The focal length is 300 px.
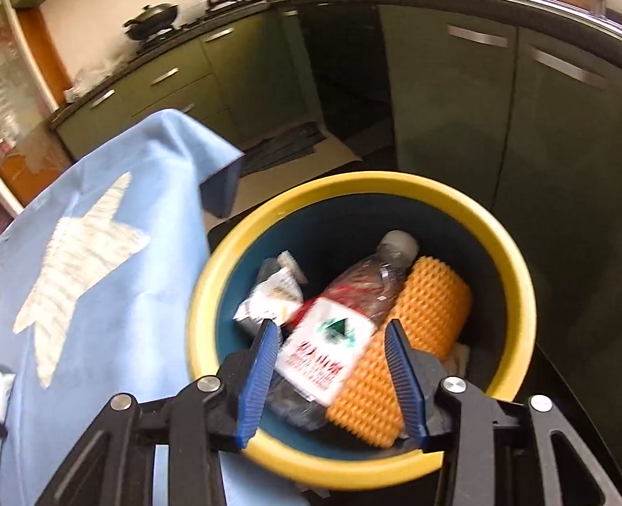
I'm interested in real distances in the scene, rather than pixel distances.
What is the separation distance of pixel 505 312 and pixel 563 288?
487mm

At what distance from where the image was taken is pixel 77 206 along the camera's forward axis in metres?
0.286

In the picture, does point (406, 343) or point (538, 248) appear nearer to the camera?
point (406, 343)

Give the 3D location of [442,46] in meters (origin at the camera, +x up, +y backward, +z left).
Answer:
(0.414, -0.452, -0.255)

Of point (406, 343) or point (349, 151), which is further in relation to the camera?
point (349, 151)

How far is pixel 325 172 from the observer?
1347mm

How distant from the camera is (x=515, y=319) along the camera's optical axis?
14.4 centimetres

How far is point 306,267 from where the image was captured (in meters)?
0.298

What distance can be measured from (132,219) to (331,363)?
0.653 ft

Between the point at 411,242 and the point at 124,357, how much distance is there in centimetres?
23.0

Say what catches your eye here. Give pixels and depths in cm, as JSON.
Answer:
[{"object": "bin", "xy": [503, 251], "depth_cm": 17.1}]

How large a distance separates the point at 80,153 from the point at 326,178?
160.4 cm

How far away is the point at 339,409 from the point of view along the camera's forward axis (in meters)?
0.184

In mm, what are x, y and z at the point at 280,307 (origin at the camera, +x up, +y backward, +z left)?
(-45, -246, 25)

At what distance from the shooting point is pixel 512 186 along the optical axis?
19.22 inches

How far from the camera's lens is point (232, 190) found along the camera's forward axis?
493mm

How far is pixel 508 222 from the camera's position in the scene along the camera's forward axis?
0.551 m
